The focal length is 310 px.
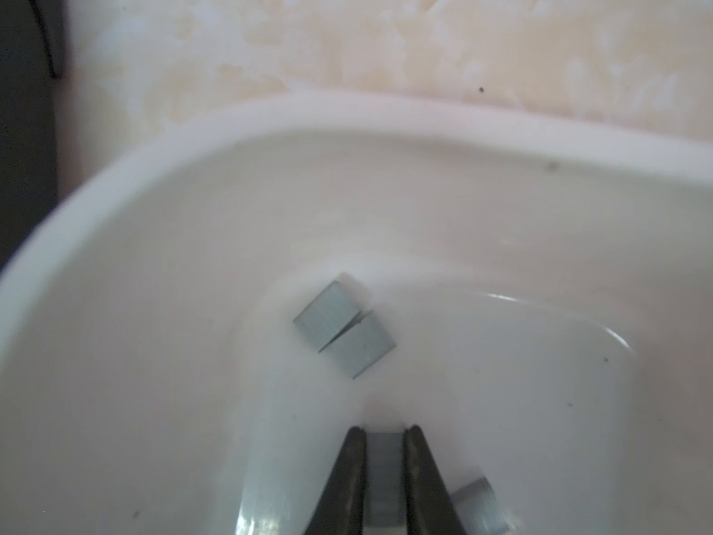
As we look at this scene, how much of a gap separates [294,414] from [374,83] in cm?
11.2

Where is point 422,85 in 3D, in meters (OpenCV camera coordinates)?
(0.025, -0.062, 0.110)

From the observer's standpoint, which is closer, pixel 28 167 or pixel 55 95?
pixel 28 167

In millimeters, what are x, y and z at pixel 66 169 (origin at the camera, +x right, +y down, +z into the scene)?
(-102, -32, 118)

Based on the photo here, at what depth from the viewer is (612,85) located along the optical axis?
10.4 cm

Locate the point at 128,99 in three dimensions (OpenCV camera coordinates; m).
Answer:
(-0.082, -0.057, 0.119)

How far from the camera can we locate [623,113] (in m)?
0.10

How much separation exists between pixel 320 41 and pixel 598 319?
0.13m

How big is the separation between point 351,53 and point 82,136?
0.330 ft

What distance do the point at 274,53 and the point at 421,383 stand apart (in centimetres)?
12.2

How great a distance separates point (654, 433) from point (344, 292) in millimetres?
109

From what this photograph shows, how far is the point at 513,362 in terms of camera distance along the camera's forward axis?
9.6 centimetres

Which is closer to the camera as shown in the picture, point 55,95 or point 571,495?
point 571,495

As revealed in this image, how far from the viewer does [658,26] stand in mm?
104

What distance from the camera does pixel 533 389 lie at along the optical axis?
3.72 inches

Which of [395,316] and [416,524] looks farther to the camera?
[395,316]

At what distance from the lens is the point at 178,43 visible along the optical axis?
0.395 ft

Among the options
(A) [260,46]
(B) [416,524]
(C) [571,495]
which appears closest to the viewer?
(B) [416,524]

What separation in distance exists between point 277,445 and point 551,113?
144mm

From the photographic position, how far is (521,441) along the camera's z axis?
0.09 m

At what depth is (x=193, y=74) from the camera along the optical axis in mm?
118

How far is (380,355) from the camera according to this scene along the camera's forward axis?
10.0 centimetres

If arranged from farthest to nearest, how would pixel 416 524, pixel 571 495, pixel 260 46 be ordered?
pixel 260 46 → pixel 571 495 → pixel 416 524
